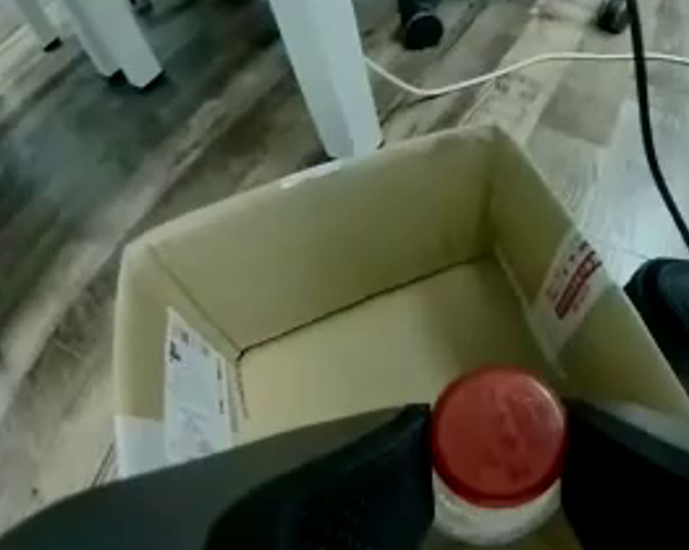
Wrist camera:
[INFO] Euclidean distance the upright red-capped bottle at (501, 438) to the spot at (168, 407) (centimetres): 24.5
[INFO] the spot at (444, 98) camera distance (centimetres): 49.6
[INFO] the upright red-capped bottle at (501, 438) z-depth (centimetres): 9.0
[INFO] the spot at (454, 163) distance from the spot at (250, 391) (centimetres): 26.7
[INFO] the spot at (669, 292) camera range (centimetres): 26.4
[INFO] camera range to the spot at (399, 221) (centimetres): 31.1
